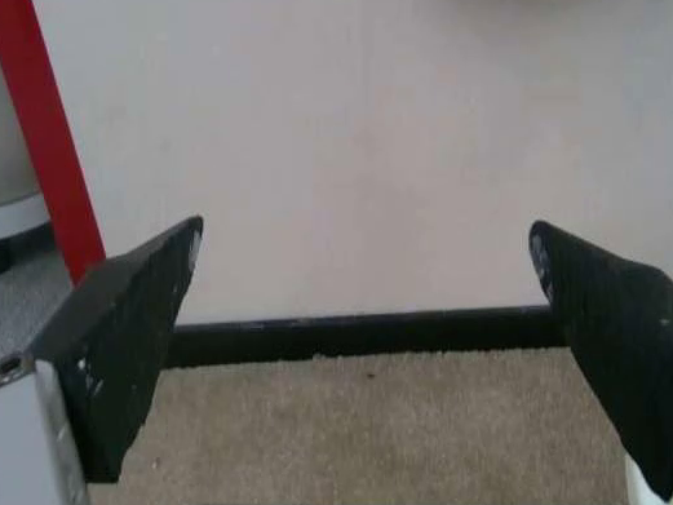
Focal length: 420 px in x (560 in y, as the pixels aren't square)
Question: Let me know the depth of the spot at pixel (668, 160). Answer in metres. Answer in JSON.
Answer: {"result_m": 0.465}

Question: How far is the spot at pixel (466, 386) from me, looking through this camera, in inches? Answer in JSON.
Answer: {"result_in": 21.1}

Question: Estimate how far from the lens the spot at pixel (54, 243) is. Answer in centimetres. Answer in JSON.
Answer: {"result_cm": 81.7}

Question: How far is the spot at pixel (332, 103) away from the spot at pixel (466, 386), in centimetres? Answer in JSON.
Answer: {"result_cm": 31.2}

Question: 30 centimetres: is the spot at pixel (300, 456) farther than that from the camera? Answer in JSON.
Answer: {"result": true}

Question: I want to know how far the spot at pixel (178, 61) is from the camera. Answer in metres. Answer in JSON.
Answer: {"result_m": 0.429}

